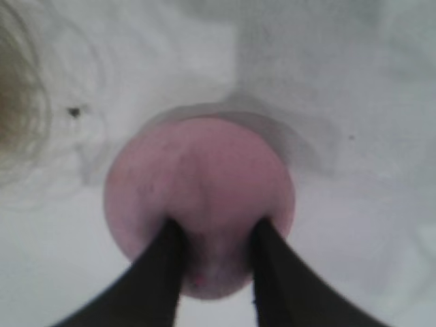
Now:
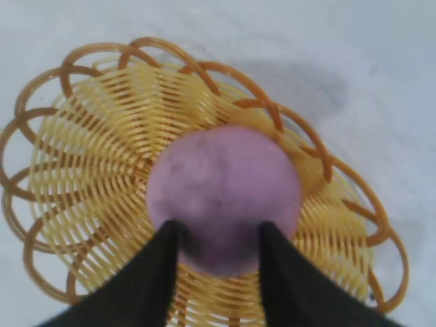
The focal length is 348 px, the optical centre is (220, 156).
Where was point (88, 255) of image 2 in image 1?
out of view
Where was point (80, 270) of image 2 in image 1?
out of view
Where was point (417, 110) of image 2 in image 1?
out of view
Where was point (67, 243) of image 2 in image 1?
out of view
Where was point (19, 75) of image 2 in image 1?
out of view
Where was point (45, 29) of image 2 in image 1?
out of view
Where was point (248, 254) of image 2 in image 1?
moved
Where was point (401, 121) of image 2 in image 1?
out of view
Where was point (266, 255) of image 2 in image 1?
on the gripper
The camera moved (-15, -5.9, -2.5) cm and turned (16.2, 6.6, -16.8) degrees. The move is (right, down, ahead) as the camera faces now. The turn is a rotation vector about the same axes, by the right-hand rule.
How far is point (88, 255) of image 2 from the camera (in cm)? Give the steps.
In image 1: out of view, so can't triangulate
Depth ≈ 16.6 cm
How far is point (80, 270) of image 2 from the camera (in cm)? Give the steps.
In image 1: out of view, so can't triangulate
Depth ≈ 16.0 cm
